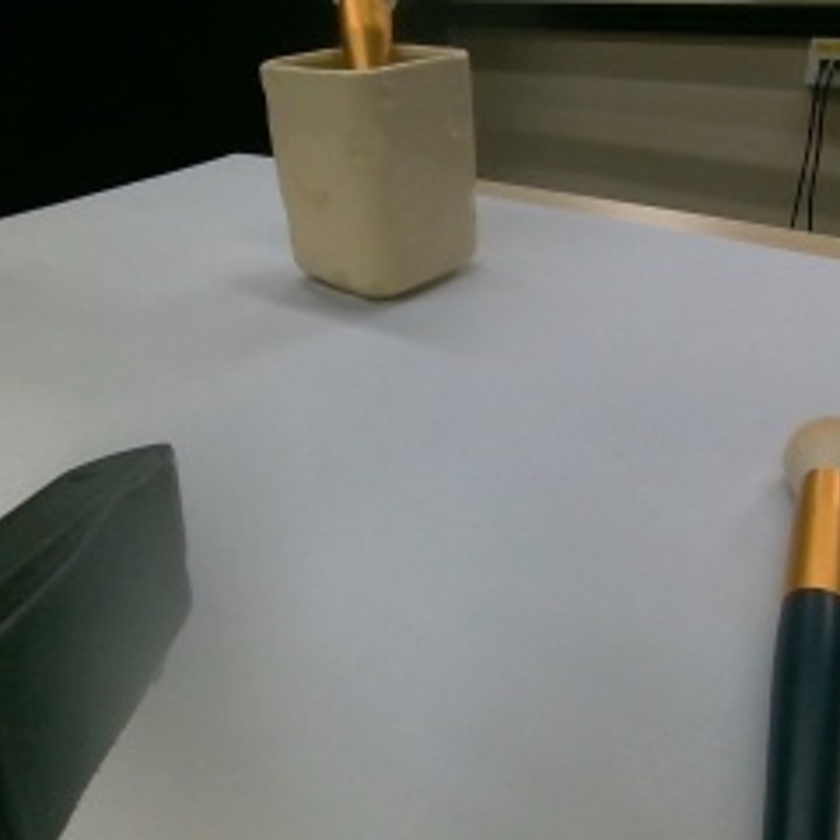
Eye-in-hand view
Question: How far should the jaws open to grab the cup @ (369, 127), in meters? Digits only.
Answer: 0.095

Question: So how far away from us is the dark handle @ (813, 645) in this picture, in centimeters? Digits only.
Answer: 17.1

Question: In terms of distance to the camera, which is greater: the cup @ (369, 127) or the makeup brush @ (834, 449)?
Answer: cup

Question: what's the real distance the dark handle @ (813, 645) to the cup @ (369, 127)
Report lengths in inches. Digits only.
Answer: 10.7

